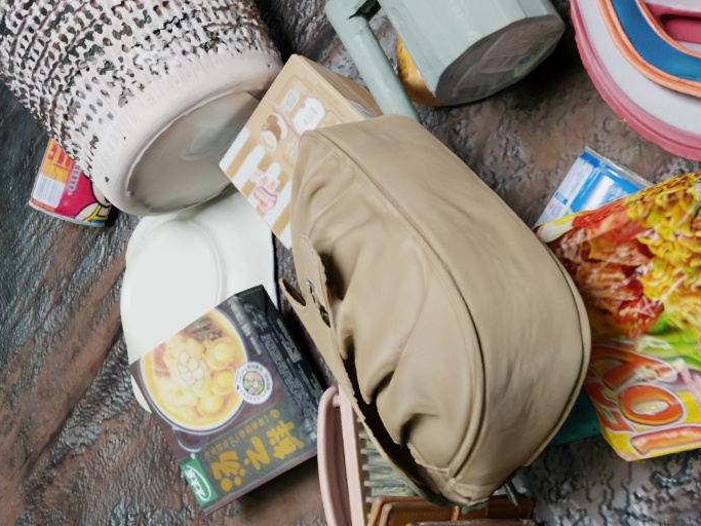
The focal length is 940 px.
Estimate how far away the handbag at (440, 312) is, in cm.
47.6
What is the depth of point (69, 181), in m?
0.767
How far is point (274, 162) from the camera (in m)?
0.581
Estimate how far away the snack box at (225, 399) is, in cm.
62.9
